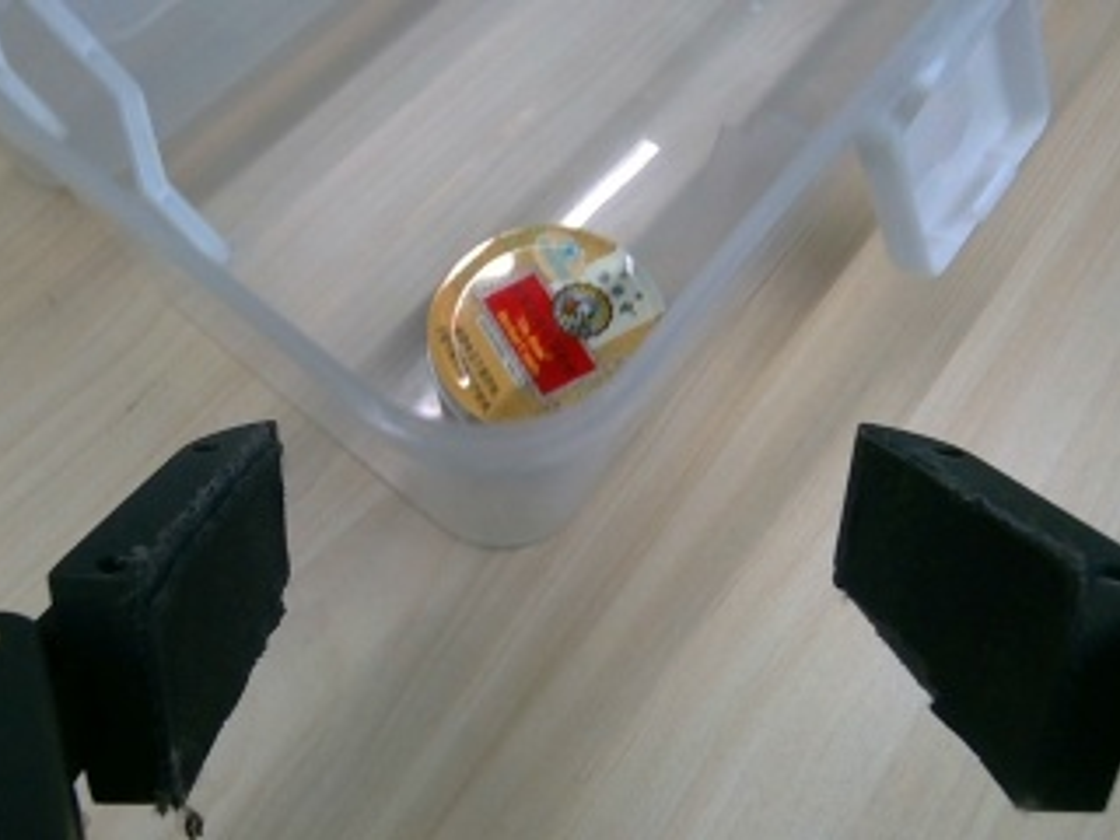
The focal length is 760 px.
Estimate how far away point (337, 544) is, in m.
0.225
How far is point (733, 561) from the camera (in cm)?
22.0
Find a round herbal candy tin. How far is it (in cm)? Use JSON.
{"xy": [544, 306], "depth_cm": 22.4}
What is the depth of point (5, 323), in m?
0.255
